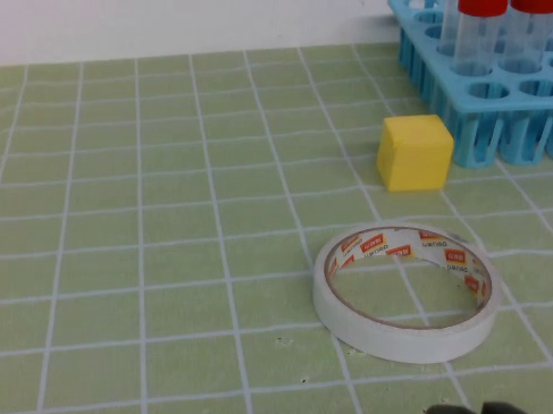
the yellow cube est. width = 1.9 inches
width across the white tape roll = 3.7 inches
